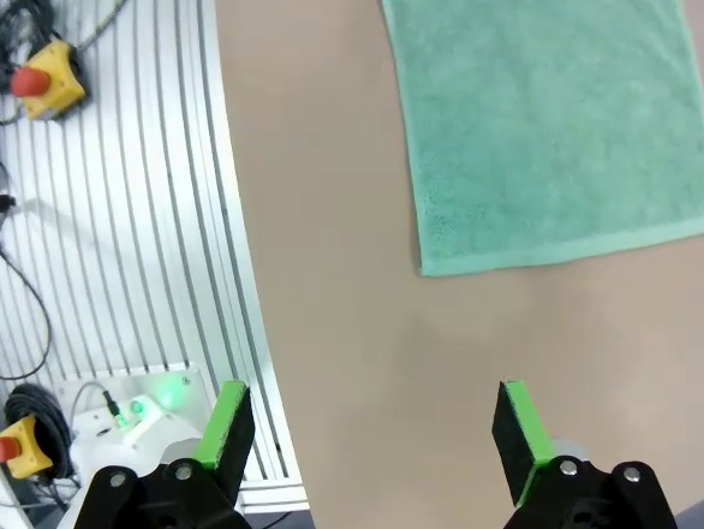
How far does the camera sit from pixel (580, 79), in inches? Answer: 13.1 inches
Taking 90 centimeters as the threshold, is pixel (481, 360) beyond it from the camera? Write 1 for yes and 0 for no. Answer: 0
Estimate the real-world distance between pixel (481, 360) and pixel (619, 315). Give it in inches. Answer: 5.8 inches
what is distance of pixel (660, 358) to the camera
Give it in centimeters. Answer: 37.3 centimeters
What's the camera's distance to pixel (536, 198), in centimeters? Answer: 34.8 centimeters
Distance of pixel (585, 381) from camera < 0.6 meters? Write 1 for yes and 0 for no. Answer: 1
